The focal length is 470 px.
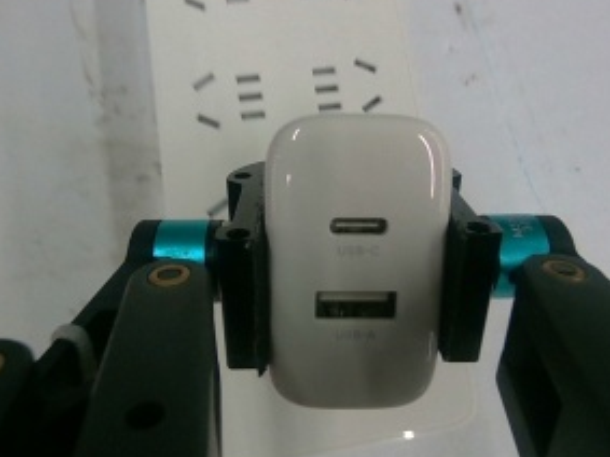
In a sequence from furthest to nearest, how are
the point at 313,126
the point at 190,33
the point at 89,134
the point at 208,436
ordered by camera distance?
the point at 89,134
the point at 190,33
the point at 313,126
the point at 208,436

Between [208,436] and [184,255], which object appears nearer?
[208,436]

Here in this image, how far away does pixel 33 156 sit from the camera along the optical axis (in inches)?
6.76

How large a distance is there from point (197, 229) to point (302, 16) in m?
0.098

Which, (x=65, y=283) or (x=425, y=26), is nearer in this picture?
(x=65, y=283)

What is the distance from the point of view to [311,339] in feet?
0.310

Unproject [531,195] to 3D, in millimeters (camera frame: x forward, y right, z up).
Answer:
(186, 90, 13)

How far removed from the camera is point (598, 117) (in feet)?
0.637

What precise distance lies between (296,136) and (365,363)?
0.047 m

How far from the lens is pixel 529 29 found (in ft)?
0.648

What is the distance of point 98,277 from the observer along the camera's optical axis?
0.548 feet

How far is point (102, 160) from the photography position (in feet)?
0.569

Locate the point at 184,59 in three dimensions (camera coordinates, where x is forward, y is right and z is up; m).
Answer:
(0.152, -0.039, 0.055)

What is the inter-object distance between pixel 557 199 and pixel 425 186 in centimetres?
12.5

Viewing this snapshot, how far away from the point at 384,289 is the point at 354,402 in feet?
0.082

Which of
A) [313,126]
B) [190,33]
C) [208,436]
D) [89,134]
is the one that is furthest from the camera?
[89,134]

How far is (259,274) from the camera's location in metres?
0.088

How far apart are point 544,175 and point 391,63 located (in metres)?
0.081

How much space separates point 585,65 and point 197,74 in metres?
0.161

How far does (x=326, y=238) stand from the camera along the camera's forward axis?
9.0 cm

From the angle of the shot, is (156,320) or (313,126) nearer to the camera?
(156,320)

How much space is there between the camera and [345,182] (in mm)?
89

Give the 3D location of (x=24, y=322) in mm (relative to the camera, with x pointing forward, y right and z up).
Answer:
(163, -98, -33)
